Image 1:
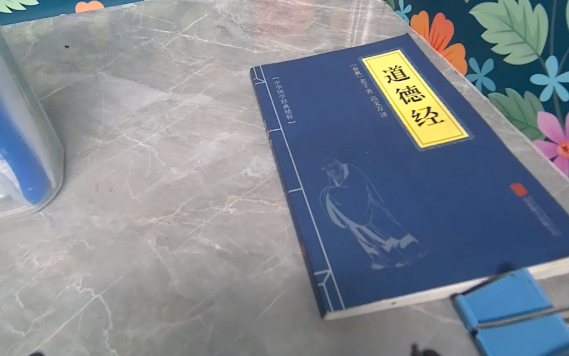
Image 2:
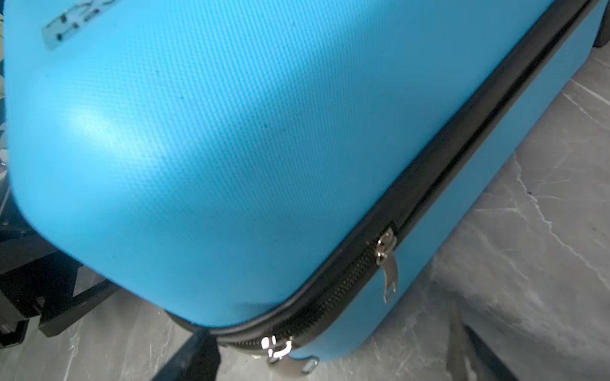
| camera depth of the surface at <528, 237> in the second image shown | 22.1 cm |
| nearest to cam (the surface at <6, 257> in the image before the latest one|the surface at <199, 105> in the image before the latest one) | the surface at <6, 257> in the image before the latest one |
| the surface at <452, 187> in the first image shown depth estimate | 22.0 cm |
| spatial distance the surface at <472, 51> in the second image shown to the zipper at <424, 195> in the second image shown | 5.8 cm |
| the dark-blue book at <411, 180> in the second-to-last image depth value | 22.3 cm |
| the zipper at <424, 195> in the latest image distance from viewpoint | 14.3 cm |
